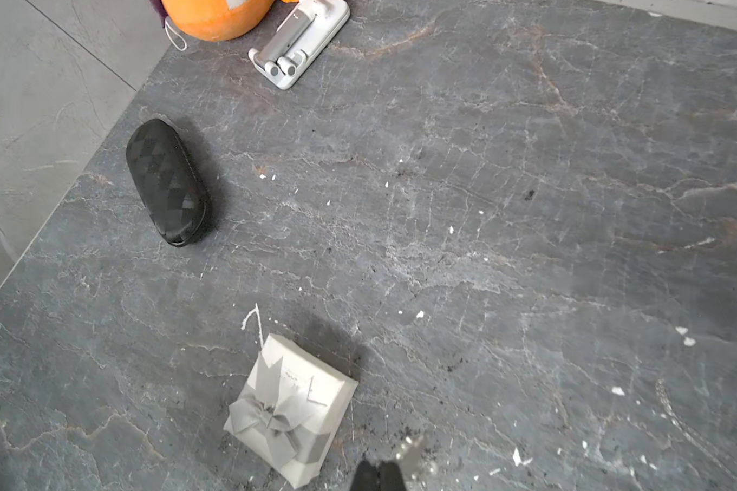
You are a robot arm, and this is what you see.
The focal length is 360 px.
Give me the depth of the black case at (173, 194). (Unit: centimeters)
34.9 centimeters
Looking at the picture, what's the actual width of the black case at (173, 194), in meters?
0.060 meters
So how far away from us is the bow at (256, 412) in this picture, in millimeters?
257 millimeters
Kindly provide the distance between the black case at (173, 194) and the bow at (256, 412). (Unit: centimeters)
21.7 centimeters
